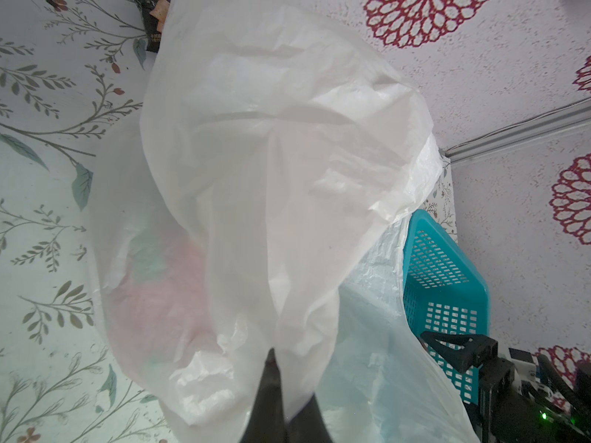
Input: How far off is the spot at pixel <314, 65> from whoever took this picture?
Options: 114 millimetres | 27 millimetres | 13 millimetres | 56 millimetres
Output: 114 millimetres
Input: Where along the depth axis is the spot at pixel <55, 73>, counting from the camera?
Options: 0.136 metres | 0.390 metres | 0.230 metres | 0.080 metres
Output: 0.230 metres
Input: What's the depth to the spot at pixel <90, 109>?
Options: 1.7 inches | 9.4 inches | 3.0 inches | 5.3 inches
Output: 9.4 inches
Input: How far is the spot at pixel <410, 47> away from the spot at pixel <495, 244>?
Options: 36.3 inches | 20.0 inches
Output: 20.0 inches
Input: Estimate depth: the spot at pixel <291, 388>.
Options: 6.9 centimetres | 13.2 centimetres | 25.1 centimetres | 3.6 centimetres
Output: 6.9 centimetres
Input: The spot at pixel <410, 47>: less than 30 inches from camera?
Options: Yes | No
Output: Yes
